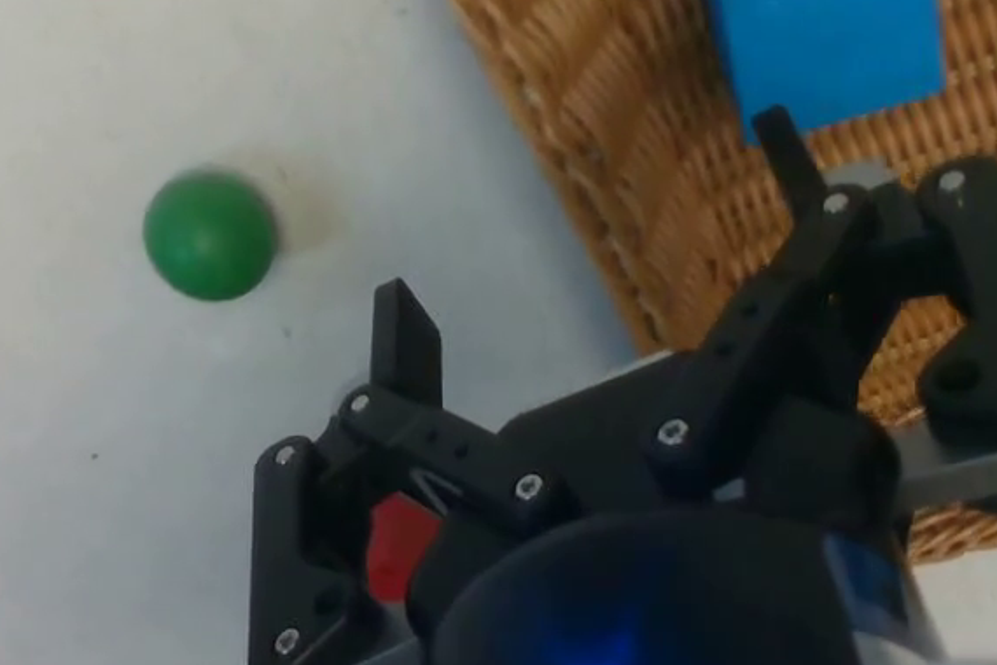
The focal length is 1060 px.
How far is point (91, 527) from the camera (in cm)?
48.8
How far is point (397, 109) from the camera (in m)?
0.355
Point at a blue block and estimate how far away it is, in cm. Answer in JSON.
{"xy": [828, 32], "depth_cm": 26.3}
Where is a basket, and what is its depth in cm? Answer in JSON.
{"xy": [586, 27], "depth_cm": 30.8}
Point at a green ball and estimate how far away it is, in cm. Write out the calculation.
Pixel: (210, 238)
Edges: (144, 235), (275, 235)
Size in pixels = 275 - 144 = 131 px
Physical size ≈ 4.3 cm
Depth = focal length · physical size / size in pixels = 1060 · 4.3 / 131 = 34.8 cm
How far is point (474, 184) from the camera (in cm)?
37.1
